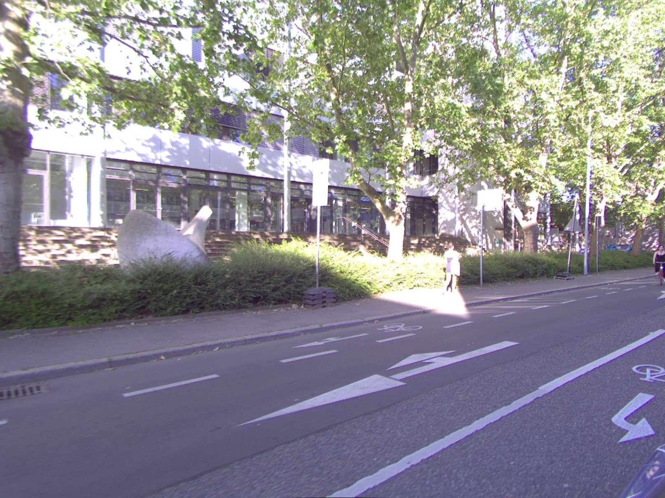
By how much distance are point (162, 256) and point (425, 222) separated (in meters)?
27.9

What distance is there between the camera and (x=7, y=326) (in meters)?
6.72

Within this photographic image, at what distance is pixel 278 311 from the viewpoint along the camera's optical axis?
9.23 m

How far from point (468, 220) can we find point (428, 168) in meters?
7.00

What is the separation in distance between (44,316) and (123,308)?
3.98 feet

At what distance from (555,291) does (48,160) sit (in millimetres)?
22702

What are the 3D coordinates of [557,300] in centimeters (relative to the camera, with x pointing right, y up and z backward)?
(660, -145, -1198)

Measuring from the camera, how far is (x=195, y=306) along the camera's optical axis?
867 centimetres

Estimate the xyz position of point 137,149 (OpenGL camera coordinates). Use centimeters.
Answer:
(-931, 457, -1979)

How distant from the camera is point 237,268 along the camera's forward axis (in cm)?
982

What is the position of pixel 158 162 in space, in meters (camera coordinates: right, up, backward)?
(-8.57, 4.13, -20.41)

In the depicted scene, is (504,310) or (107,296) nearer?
(107,296)

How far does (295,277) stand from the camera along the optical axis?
10.1 meters

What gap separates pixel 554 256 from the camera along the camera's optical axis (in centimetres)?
2212

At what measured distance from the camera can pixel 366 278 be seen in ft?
37.6

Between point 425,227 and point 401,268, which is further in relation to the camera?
point 425,227

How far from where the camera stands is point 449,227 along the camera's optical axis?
31508 millimetres

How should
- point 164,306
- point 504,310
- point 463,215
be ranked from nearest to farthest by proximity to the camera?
point 164,306
point 504,310
point 463,215

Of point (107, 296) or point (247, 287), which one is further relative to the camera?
point (247, 287)

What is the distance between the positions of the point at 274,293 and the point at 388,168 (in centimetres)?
552

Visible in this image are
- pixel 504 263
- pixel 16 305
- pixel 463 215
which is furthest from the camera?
pixel 463 215

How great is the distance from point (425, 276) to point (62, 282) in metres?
9.89

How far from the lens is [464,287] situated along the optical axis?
1450cm
